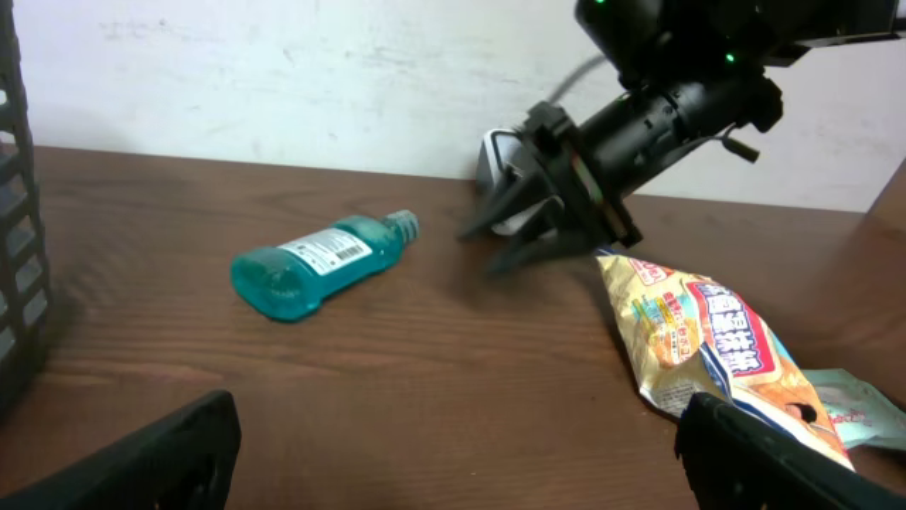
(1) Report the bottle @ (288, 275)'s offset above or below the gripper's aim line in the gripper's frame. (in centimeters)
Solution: 9.0 down
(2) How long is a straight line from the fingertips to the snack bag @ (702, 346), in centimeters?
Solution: 30.8
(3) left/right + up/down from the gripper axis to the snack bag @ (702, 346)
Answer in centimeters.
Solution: 18.3 to the right, 13.8 down
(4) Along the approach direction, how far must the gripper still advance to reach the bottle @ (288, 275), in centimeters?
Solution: 22.8
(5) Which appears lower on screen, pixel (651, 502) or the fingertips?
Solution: pixel (651, 502)
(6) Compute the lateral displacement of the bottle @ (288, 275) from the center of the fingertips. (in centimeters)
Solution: 12.5 to the left
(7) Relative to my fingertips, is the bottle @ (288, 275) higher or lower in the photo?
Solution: higher
